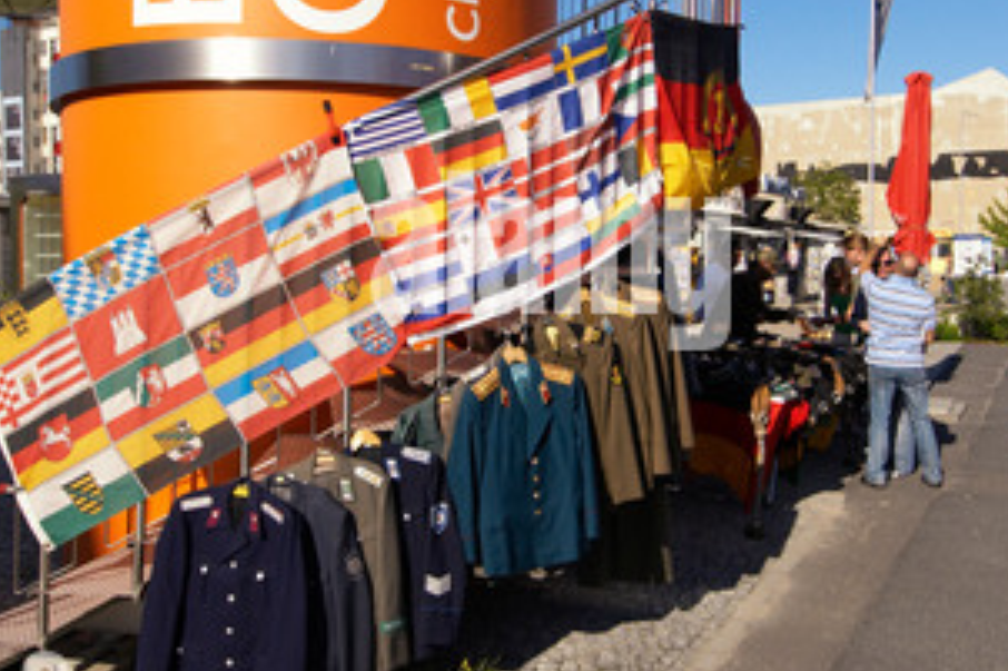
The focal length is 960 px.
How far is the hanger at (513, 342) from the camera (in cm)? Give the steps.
Opposite edges: (515, 317), (515, 362)
Real size ≈ 20.1 cm
Apparent size = 362 - 317 = 45 px
Depth = focal length × real size / apparent size = 960 × 20.1 / 45 = 428.8 cm
